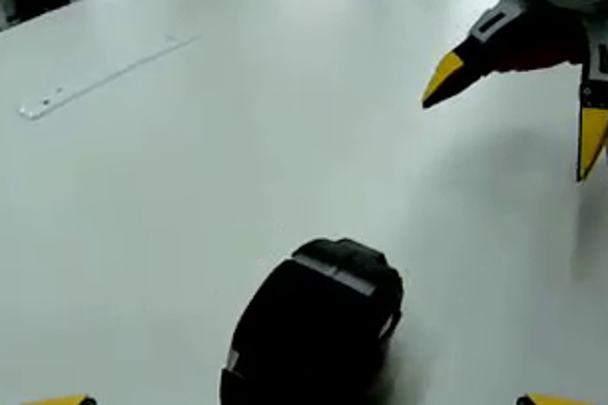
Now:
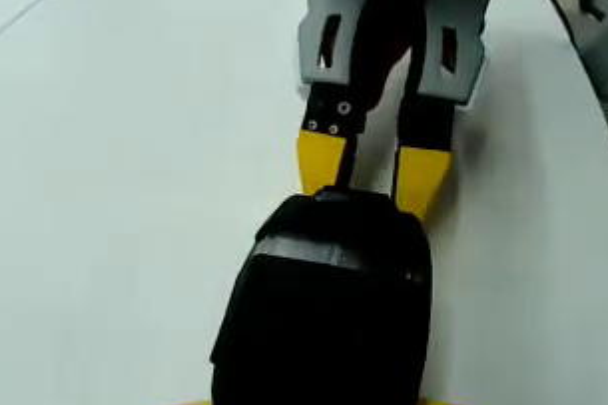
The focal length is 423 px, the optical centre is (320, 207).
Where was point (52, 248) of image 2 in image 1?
[144, 248]
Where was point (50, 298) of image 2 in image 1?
[133, 281]
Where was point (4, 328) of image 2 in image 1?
[89, 293]
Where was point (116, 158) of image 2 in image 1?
[210, 197]
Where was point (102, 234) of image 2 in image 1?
[186, 247]
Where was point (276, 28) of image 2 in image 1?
[357, 122]
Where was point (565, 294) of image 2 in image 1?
[543, 367]
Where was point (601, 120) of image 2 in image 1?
out of view
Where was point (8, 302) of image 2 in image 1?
[98, 276]
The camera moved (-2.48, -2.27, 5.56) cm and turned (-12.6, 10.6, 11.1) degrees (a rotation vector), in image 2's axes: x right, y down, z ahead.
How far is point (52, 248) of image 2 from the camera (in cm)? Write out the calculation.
In image 1: (144, 248)
Lens distortion: too large to triangulate
Depth ≈ 18.4 cm
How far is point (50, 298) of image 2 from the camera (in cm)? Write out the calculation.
In image 1: (133, 281)
Lens distortion: too large to triangulate
Depth ≈ 16.8 cm
